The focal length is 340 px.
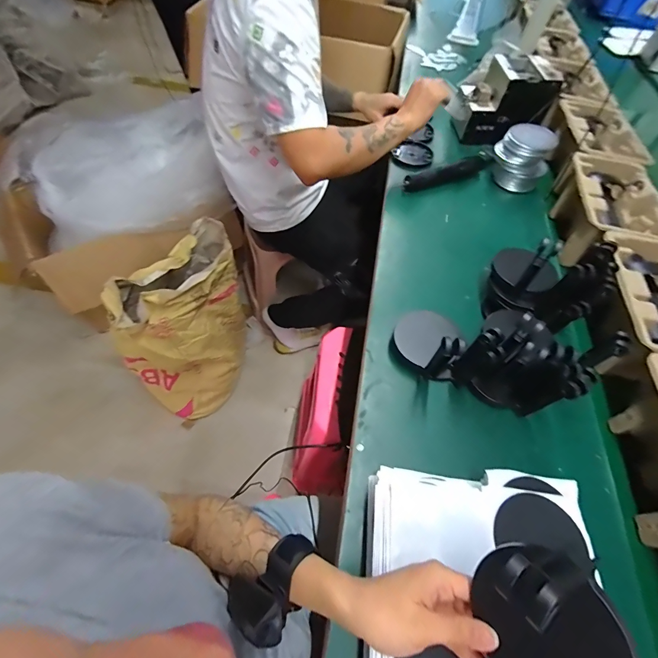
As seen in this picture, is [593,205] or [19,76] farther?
[19,76]

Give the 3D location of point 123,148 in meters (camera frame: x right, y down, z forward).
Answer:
(-0.642, -0.564, 1.050)

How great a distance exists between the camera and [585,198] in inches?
23.49

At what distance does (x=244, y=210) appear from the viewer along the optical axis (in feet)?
2.946

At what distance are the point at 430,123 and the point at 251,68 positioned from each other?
1.699 feet

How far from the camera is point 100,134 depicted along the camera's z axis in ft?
3.320

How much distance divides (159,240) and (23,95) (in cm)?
169.2

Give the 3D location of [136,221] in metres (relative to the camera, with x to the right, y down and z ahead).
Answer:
(-0.621, -0.347, 1.084)

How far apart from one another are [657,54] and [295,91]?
1380 millimetres

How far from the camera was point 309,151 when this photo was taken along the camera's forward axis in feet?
1.918

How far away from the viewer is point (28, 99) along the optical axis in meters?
1.894

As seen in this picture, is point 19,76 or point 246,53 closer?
point 246,53

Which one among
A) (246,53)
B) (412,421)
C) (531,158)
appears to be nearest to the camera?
(412,421)

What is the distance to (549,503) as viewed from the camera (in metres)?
0.361

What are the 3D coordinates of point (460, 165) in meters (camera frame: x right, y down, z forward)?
(0.289, -0.359, 0.739)

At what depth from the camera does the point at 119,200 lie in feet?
3.471

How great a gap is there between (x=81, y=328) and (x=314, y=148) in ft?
3.887

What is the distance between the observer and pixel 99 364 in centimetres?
130.6

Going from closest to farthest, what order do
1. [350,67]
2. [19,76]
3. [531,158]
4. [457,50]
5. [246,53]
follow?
1. [246,53]
2. [531,158]
3. [350,67]
4. [457,50]
5. [19,76]

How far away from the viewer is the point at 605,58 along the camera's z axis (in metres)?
1.248

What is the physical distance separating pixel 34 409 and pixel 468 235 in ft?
5.309

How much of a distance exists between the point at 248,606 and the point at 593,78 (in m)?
1.293

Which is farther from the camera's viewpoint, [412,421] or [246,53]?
[246,53]
